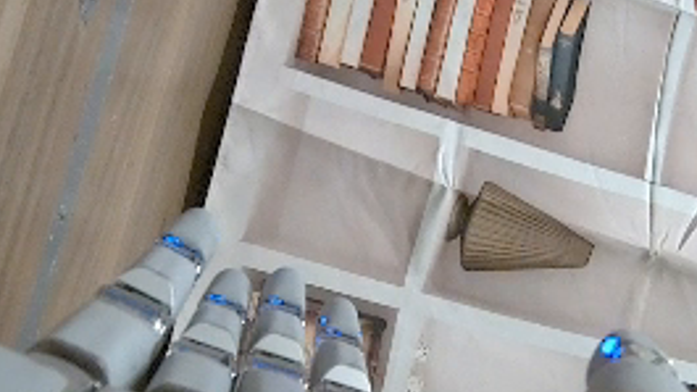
Operator: I'd like the distance from the camera to the spot at (211, 122).
[A] 49 cm
[B] 25 cm
Robot: [A]
Operator: I'd like the distance from the camera to the spot at (664, 14).
[A] 57 cm
[B] 123 cm
Robot: [A]
Operator: I'd like the distance from the camera to the spot at (1, 238).
[A] 97 cm
[B] 23 cm
[C] 47 cm
Robot: [B]
Operator: I'd like the distance from the camera to the spot at (416, 53).
[A] 84 cm
[B] 54 cm
Robot: [B]
Operator: I'd like the distance from the camera to the spot at (98, 48).
[A] 14 cm
[B] 28 cm
Robot: [B]
Operator: I'd like the distance from the camera to the spot at (319, 159).
[A] 50 cm
[B] 28 cm
Robot: [A]
